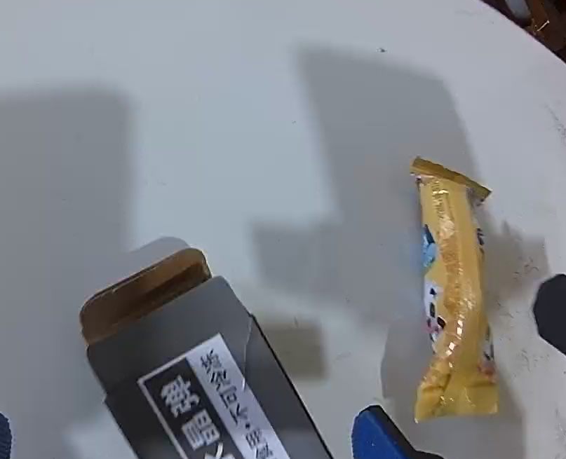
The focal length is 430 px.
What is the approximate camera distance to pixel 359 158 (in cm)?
19.1

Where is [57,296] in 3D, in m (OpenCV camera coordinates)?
(-0.075, 0.022, 0.130)

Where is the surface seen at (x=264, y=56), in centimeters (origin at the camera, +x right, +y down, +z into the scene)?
(-0.5, -8.1, 19.2)

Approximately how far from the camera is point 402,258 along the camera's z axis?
0.184 meters

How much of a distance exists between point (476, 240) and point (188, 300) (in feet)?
0.382

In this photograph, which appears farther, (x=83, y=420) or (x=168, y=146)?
(x=168, y=146)

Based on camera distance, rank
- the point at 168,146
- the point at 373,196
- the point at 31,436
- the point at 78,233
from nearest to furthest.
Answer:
the point at 31,436, the point at 78,233, the point at 168,146, the point at 373,196

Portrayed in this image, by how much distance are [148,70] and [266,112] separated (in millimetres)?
53

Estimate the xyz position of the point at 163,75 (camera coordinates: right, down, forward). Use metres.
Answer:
(-0.047, -0.067, 0.170)

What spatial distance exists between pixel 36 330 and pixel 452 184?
173 mm

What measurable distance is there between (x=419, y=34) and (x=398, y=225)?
137mm

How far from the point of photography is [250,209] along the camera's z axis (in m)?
0.164

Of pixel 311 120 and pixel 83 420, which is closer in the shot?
pixel 83 420

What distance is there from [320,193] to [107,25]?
121mm

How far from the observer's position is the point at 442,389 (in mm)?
144

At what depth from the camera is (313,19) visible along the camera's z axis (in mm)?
213

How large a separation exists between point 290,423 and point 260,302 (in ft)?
0.159

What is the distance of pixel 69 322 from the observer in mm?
129

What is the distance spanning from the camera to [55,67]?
155 millimetres

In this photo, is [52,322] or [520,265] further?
[520,265]

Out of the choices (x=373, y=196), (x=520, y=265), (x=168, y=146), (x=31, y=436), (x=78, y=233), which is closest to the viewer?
(x=31, y=436)

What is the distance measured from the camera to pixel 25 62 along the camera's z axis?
0.151m

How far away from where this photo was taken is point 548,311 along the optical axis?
0.335 feet
